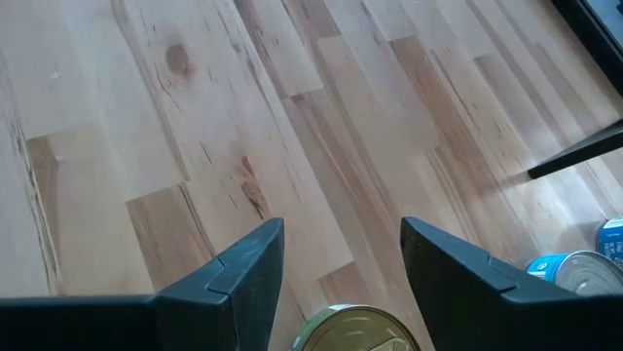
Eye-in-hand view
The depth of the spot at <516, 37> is thirty-seven centimetres.
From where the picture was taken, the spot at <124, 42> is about twenty-five centimetres away.
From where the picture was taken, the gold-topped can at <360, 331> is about nineteen centimetres away.
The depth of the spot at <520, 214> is twenty-nine centimetres.
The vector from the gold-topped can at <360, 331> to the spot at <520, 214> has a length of twenty centimetres.
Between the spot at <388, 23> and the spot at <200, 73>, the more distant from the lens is the spot at <388, 23>.
